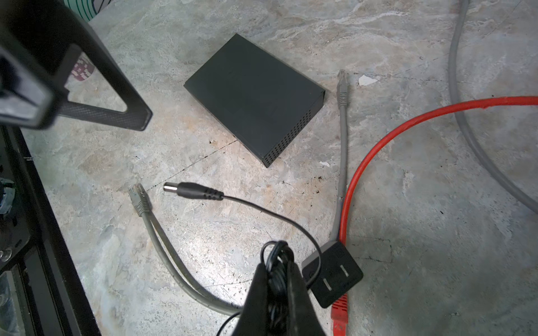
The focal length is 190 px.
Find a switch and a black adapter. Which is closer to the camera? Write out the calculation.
Switch: pixel (253, 101), depth: about 22.3 cm
Black adapter: pixel (335, 273), depth: about 12.9 cm
Comparison: 12.9 < 22.3
Closer: black adapter
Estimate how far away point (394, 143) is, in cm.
20.0
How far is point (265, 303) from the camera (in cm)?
6.8
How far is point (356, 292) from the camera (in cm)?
16.7
